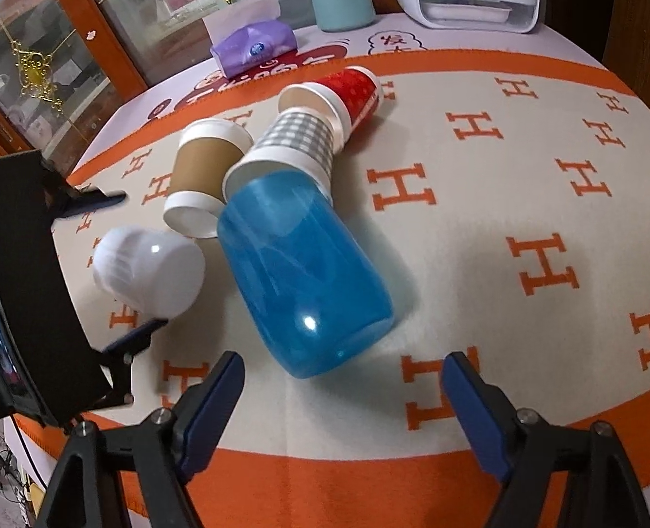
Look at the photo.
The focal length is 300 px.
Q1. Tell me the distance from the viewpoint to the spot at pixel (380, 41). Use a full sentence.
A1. From the viewpoint of this photo, the spot at pixel (380, 41) is 37 cm away.

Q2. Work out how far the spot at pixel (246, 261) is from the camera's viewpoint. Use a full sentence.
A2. Along the camera's viewing axis, the spot at pixel (246, 261) is 15 cm out.

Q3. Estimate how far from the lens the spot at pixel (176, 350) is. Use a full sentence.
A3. The distance between the lens and the spot at pixel (176, 350) is 20 cm.

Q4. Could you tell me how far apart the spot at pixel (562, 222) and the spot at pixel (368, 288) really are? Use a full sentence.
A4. As the crow flies, the spot at pixel (562, 222) to the spot at pixel (368, 288) is 17 cm.

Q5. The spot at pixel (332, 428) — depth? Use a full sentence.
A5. The spot at pixel (332, 428) sits 15 cm from the camera.

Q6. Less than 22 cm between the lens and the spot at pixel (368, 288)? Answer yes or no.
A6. yes

